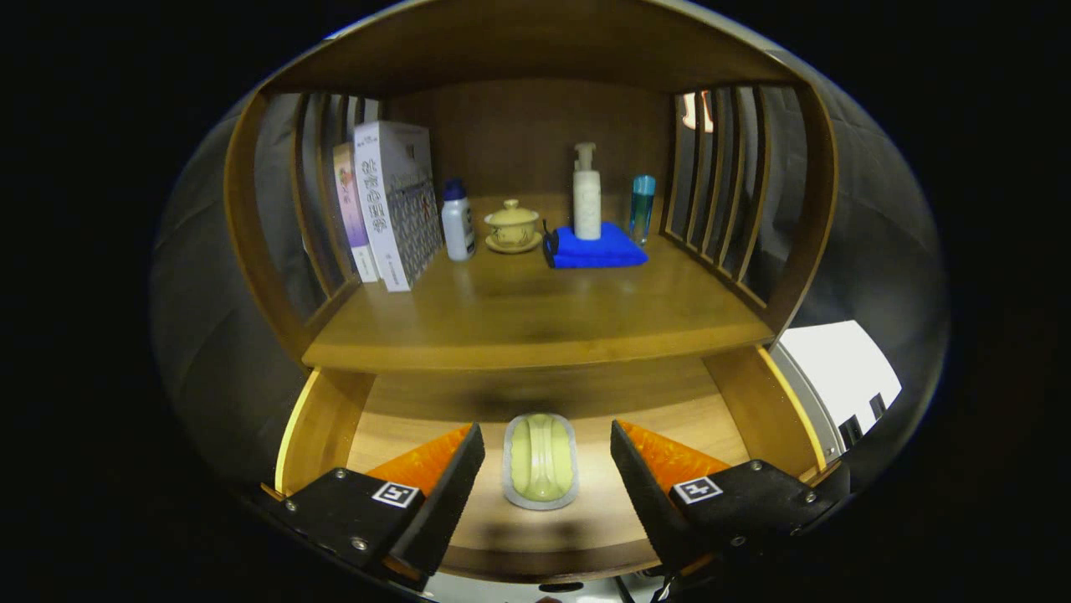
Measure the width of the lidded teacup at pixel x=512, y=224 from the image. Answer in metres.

Just about 0.070 metres.

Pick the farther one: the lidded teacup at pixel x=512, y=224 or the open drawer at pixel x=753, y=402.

The lidded teacup is the farther one.

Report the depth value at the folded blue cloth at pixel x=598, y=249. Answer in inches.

The depth is 14.3 inches.

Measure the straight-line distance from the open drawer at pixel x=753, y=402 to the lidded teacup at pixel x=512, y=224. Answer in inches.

Just about 16.0 inches.

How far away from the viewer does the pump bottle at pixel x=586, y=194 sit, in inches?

14.6 inches.

